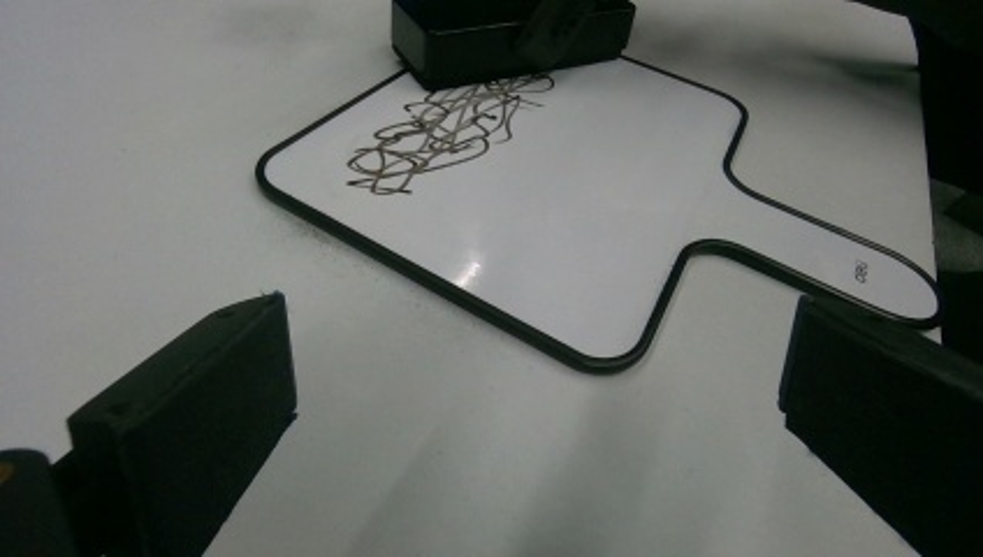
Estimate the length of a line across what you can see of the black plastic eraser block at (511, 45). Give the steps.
Actual size: about 12.9 cm
Opposite edges: (392, 45), (624, 45)
Size in pixels = 624 - 392 = 232 px
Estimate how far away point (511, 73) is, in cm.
26.0
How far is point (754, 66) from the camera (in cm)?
31.5
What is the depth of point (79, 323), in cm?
15.1
